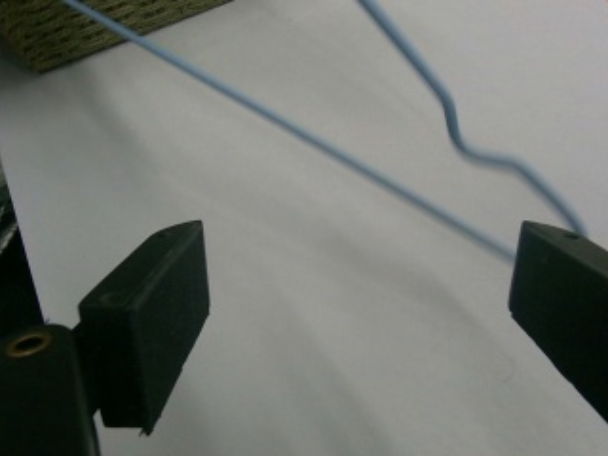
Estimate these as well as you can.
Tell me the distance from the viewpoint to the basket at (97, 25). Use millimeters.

359mm, roughly.

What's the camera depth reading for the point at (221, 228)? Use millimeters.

That's 272mm.

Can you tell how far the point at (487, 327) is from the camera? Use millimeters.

I'd say 221mm.

